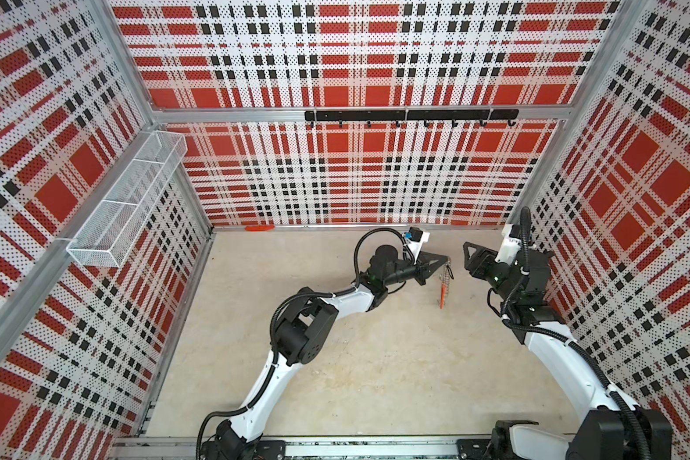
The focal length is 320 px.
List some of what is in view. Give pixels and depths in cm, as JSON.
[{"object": "black hook rail", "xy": [425, 115], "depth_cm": 90.8}, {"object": "white wire mesh basket", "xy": [108, 236], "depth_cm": 70.3}]
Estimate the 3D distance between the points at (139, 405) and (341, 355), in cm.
56.2
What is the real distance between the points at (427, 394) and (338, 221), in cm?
72.7
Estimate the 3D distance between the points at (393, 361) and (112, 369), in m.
0.709
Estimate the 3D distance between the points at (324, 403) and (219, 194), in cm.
80.8
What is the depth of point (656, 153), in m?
0.693
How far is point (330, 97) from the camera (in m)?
0.909
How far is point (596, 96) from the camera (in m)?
0.864
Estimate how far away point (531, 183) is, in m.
1.105
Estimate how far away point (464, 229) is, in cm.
127.3
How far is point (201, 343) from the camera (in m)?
0.949
